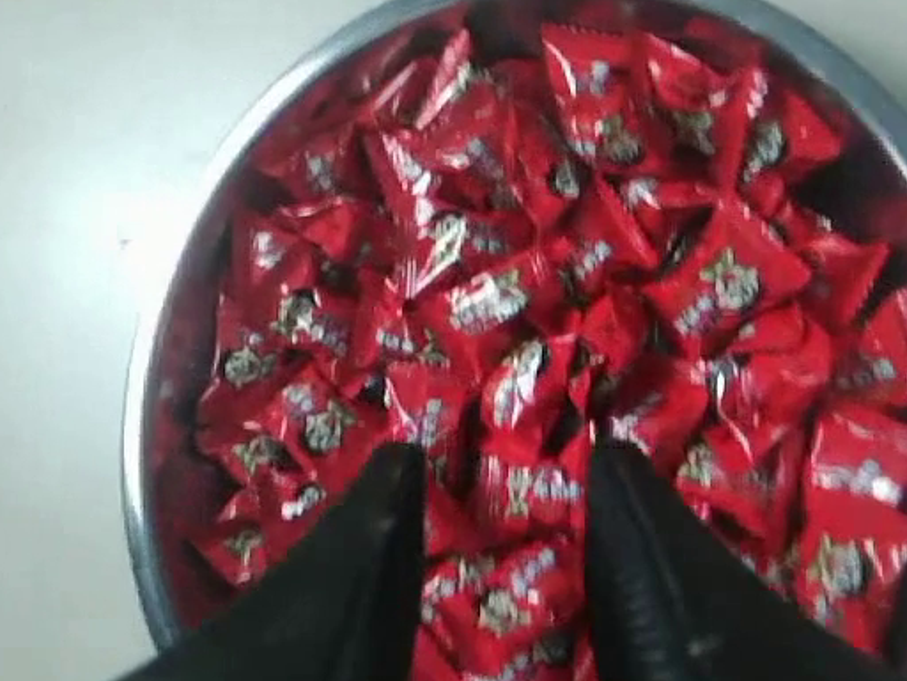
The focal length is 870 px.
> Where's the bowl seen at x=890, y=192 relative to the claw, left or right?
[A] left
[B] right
B
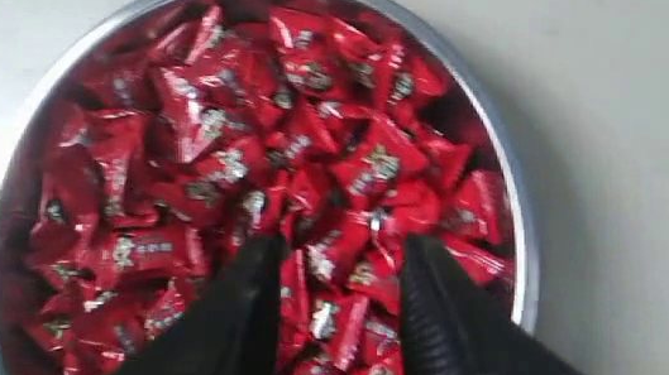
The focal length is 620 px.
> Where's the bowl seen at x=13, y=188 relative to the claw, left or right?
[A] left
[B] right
A
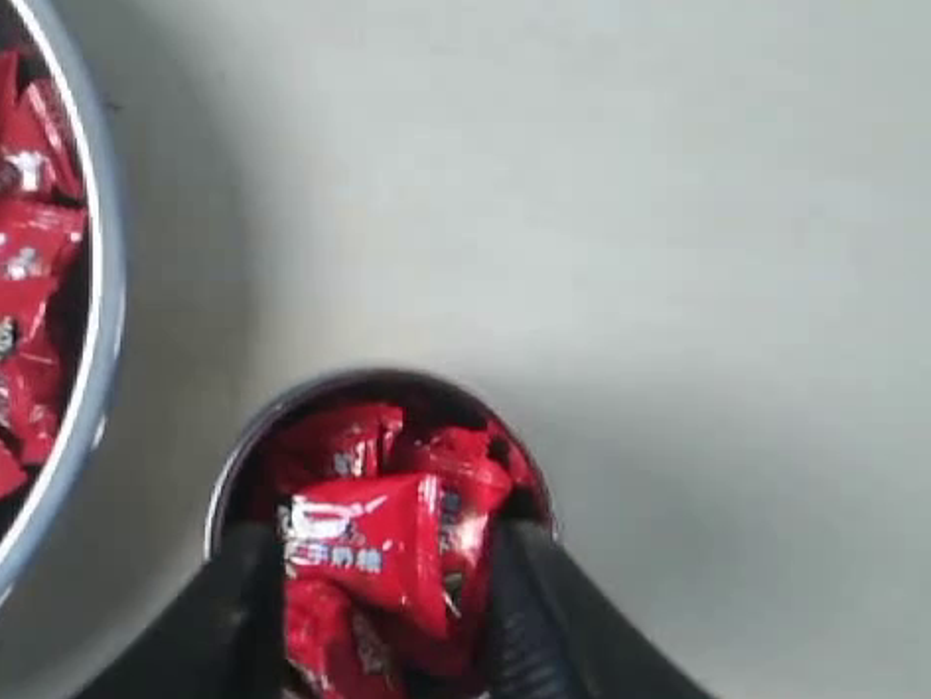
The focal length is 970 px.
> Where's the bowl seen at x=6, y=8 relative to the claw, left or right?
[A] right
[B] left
B
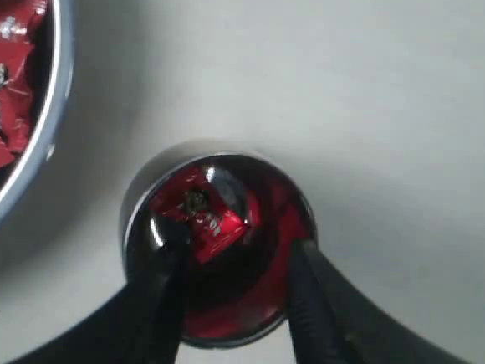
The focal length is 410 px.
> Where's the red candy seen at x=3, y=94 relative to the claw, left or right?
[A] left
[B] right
A
